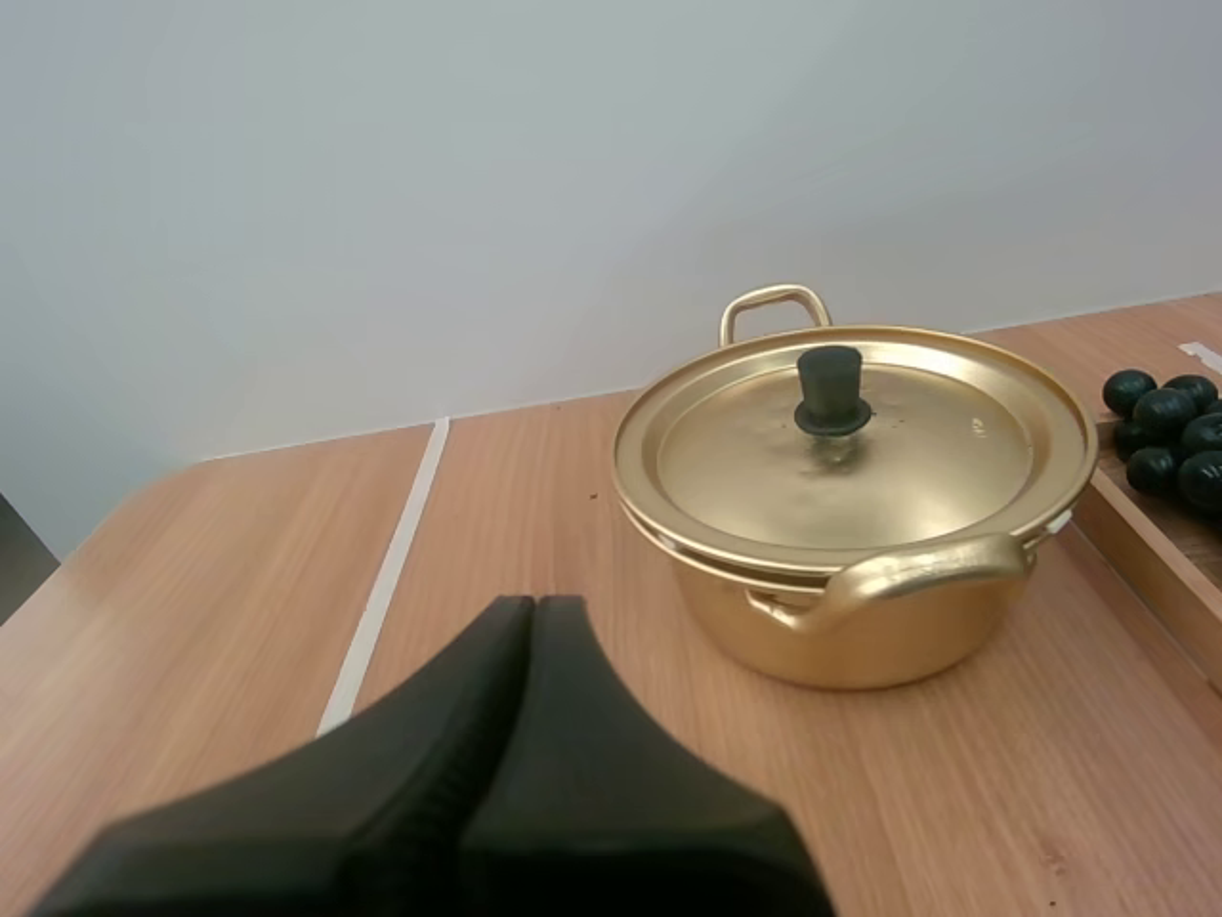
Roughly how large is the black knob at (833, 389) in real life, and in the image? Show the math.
True span ~ 3.2 cm
Endpoints: (833, 346), (833, 436)
Span in the image = 436 - 346 = 90 px
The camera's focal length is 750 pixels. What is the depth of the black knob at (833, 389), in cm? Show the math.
Depth = focal length * true span / span in the image = 750 * 3.2 / 90 = 26.7 cm
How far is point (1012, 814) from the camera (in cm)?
21.5
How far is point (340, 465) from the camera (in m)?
0.474
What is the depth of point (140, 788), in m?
0.280
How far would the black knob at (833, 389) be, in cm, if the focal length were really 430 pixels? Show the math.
Depth = focal length * true span / span in the image = 430 * 3.2 / 90 = 15.3 cm
